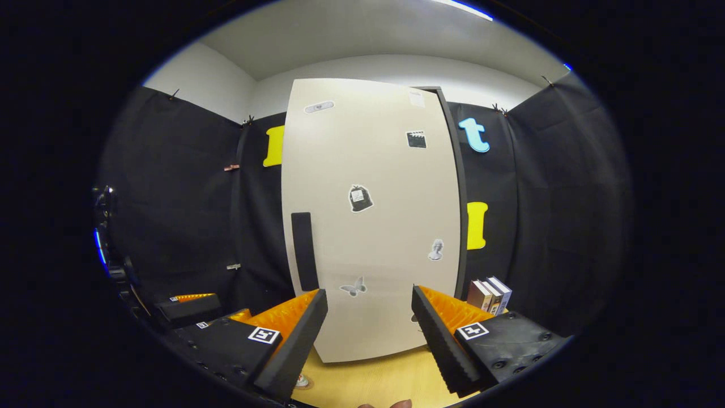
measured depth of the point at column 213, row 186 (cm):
77.1
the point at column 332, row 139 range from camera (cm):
30.6
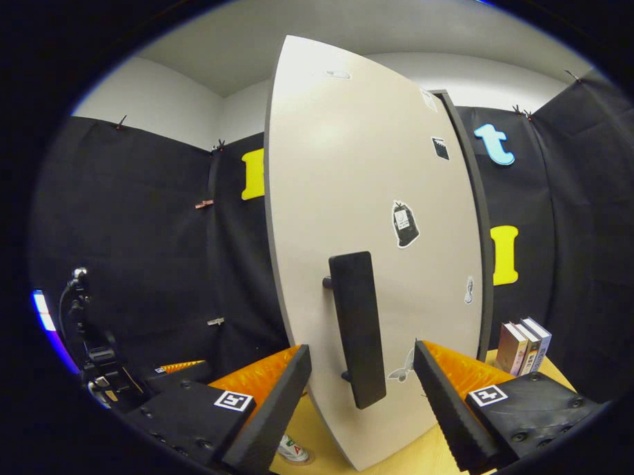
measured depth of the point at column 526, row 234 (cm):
61.5
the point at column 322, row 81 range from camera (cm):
16.2
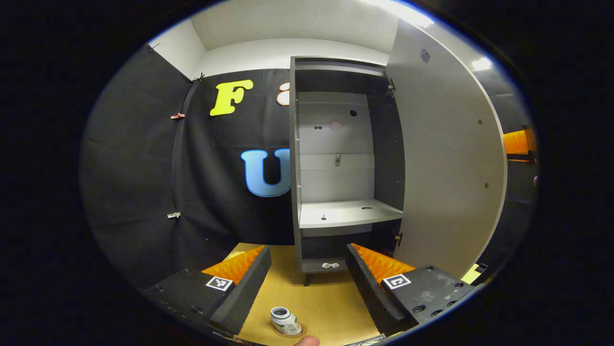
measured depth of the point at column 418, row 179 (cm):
35.8
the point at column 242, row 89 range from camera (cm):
82.7
